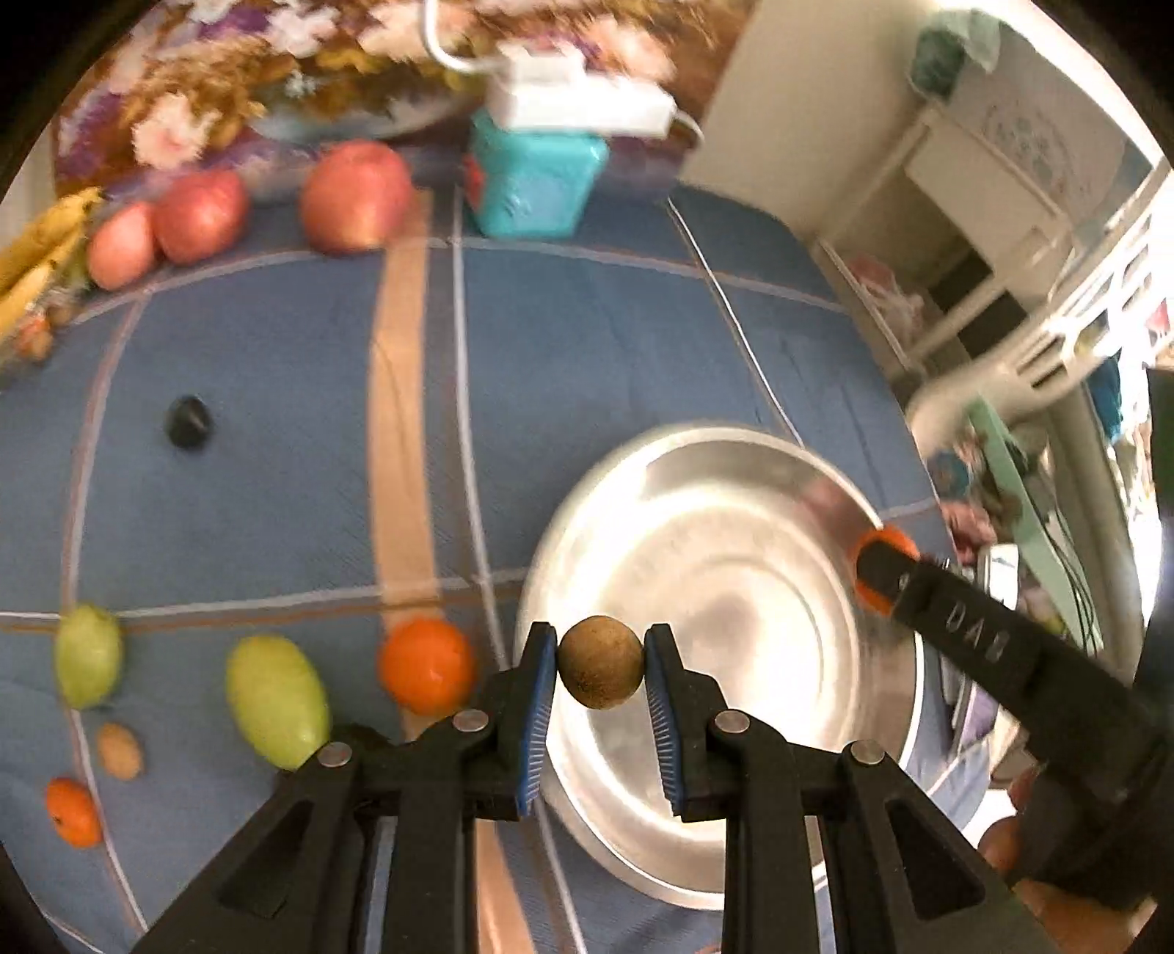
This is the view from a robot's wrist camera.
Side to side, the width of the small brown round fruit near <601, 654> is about 2.3 centimeters.
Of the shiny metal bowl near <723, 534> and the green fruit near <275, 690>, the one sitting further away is the shiny metal bowl.
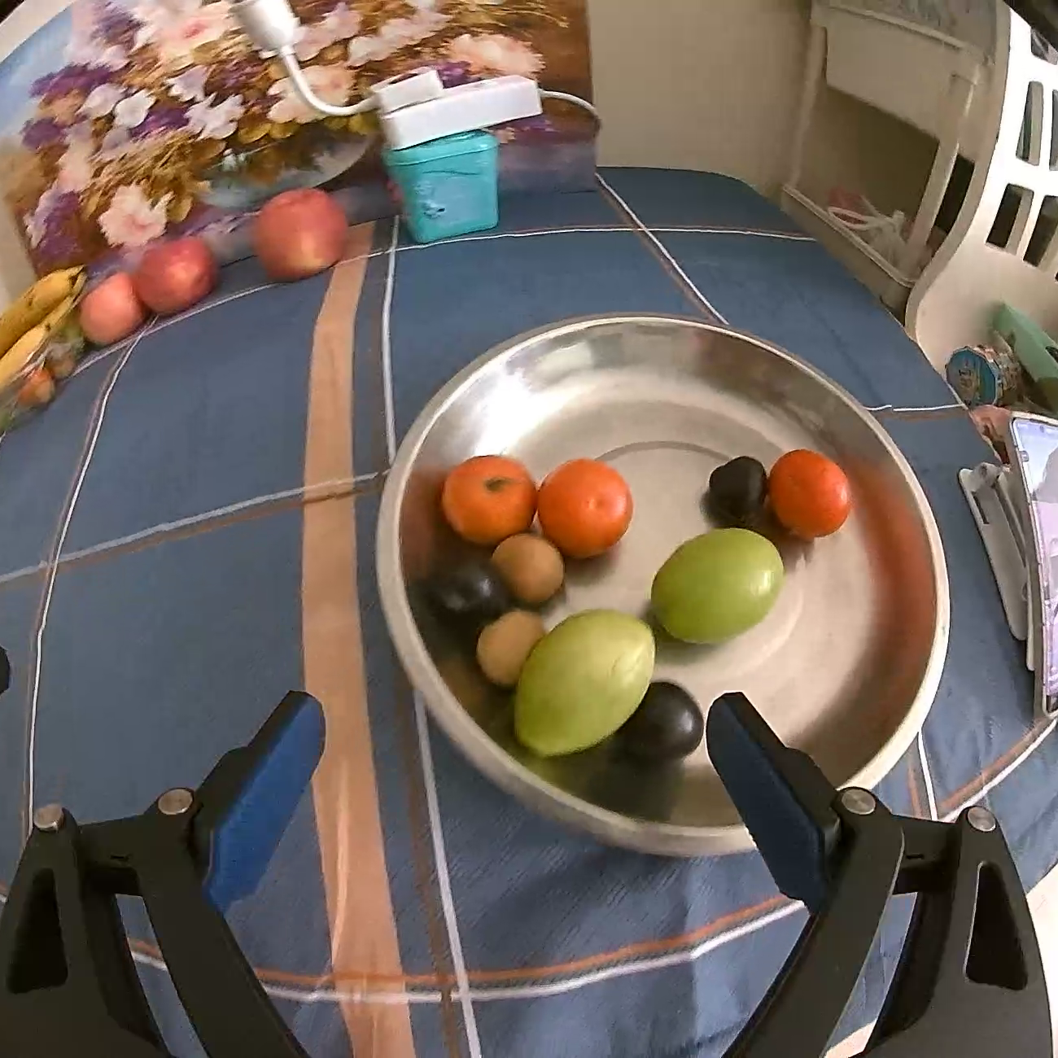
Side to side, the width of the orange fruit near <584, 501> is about 3.5 centimeters.
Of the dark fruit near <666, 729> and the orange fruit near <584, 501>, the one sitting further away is the orange fruit.
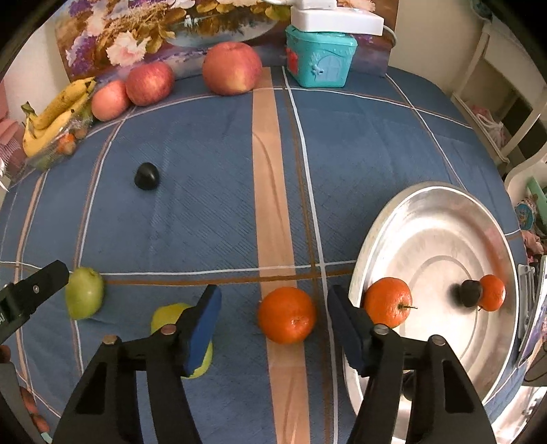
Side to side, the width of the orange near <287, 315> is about 3.4 centimeters.
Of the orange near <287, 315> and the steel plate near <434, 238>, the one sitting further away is the steel plate.
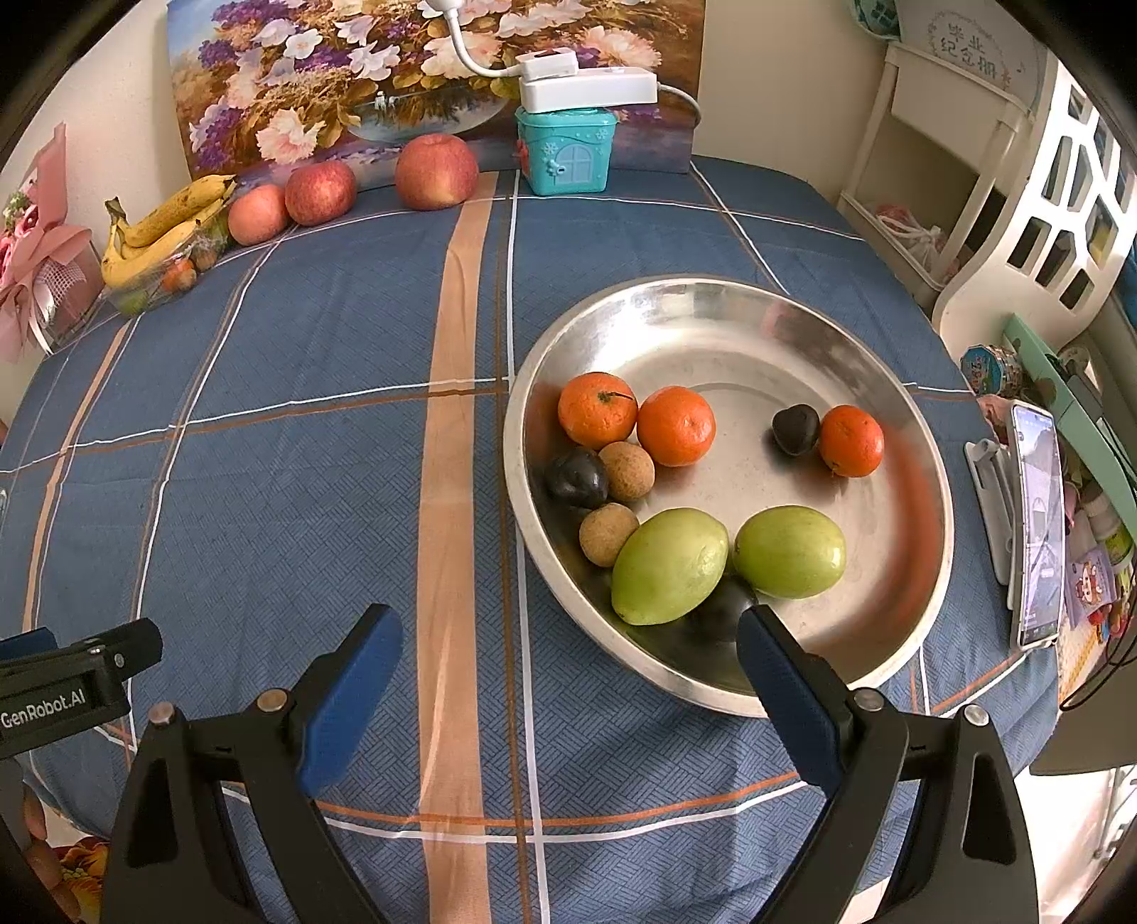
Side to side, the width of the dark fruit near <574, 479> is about 2.3 centimeters.
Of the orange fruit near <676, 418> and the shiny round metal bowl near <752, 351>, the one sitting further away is the shiny round metal bowl.
